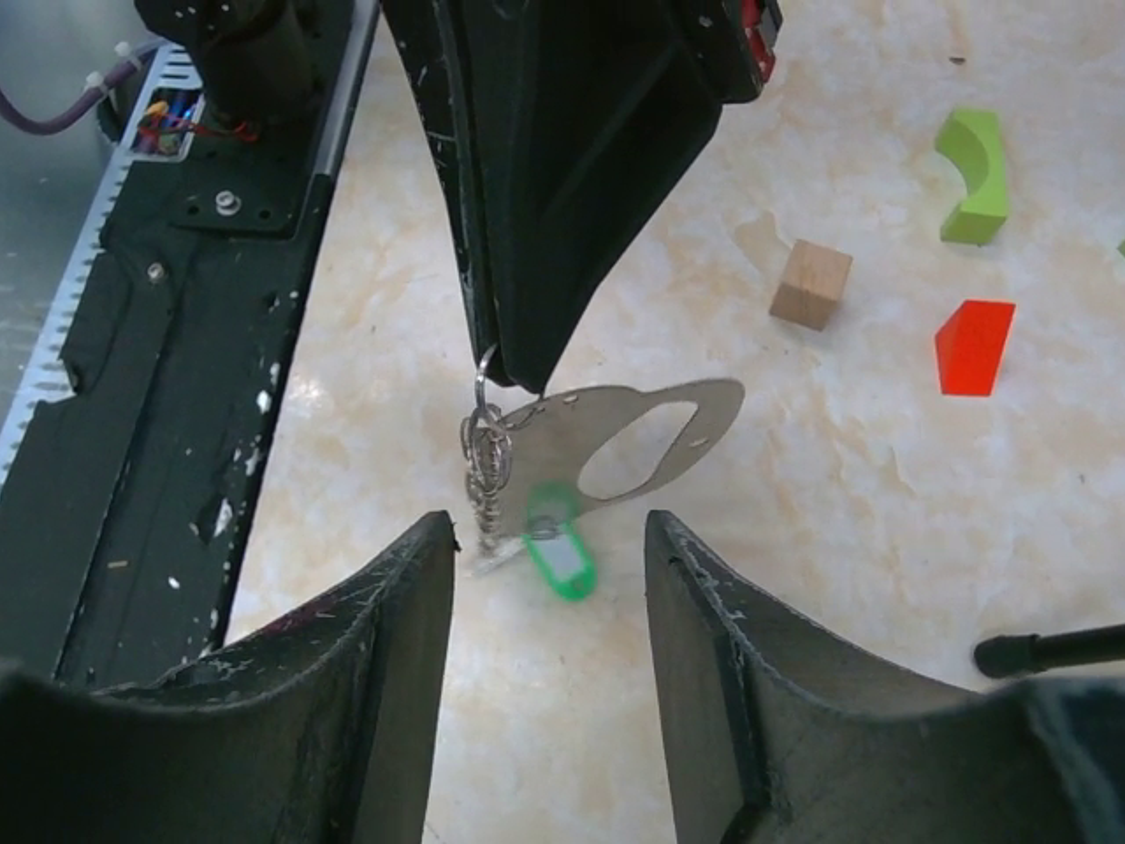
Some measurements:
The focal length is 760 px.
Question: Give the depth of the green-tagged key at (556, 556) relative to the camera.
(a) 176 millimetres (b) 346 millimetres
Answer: (b) 346 millimetres

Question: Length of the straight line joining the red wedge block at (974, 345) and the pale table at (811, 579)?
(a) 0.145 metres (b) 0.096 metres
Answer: (a) 0.145 metres

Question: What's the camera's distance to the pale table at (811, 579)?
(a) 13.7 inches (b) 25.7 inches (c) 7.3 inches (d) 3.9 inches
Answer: (a) 13.7 inches

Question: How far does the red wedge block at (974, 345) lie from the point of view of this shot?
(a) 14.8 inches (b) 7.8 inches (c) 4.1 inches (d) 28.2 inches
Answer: (a) 14.8 inches

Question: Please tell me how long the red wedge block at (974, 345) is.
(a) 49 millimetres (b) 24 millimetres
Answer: (a) 49 millimetres

